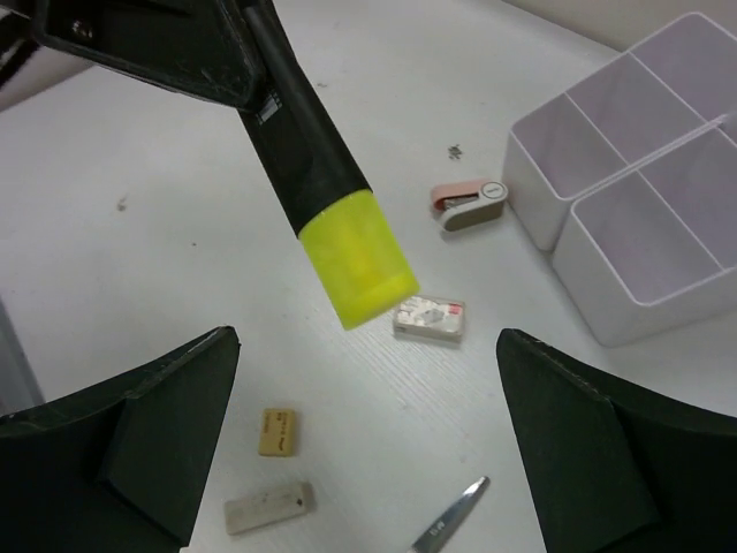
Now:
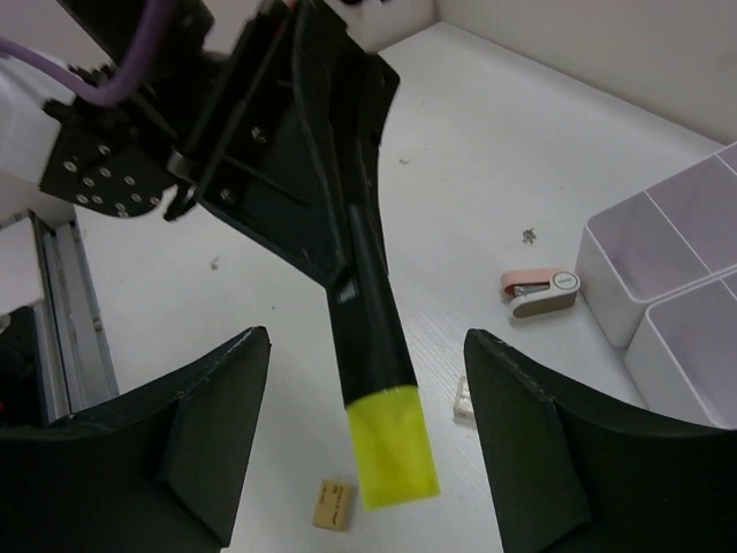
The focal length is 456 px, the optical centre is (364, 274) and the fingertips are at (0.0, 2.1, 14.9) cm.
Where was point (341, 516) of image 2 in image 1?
[288, 441]
